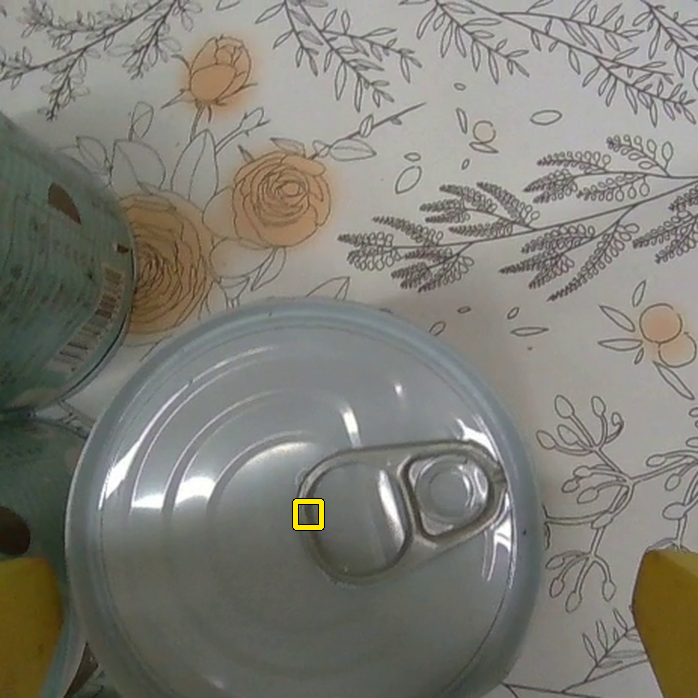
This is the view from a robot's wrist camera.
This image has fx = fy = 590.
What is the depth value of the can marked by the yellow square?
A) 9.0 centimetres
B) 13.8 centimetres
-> A
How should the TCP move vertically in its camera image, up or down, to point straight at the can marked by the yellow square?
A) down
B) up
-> B
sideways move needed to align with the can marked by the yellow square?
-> Left 0.6 centimetres
